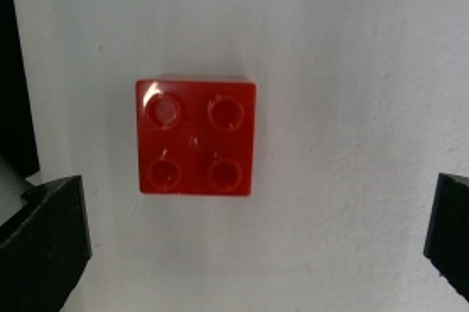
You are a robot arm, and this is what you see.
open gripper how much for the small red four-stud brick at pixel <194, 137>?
0.031 meters
